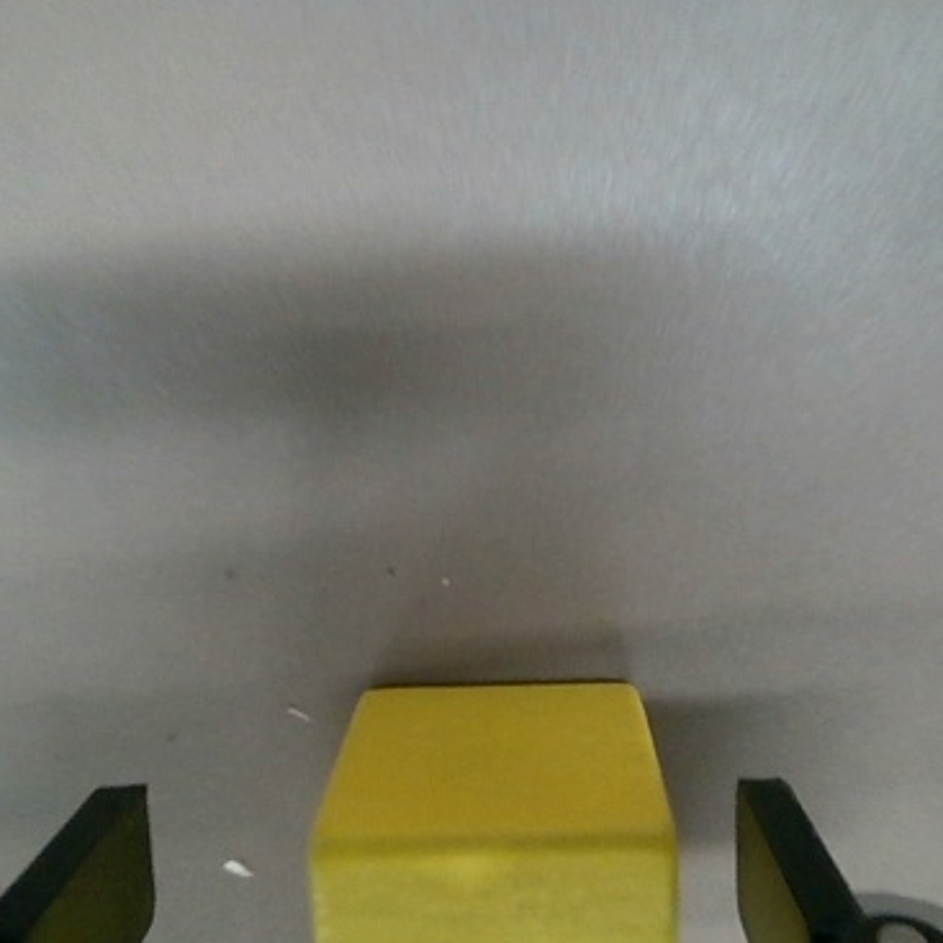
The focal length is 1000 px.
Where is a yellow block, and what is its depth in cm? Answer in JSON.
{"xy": [494, 851], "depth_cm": 13.4}
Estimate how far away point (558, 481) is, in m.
0.17
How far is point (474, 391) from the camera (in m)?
0.17
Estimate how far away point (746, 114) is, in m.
0.16
